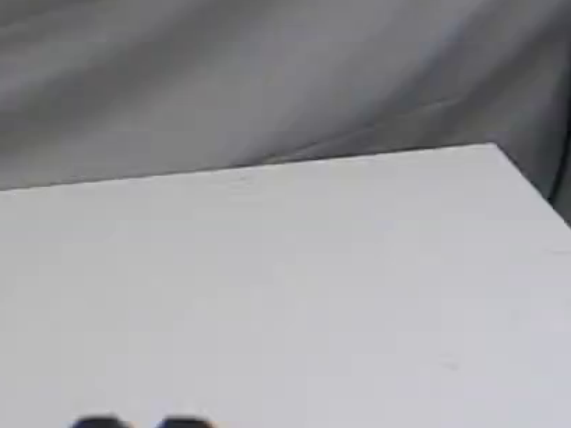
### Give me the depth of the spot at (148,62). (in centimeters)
124.7

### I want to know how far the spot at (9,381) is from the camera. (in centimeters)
53.9

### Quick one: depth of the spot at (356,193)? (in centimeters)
71.1

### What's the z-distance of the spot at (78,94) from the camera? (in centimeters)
124.5

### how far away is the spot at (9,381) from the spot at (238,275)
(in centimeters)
13.5

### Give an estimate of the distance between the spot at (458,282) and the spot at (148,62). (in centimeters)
68.8

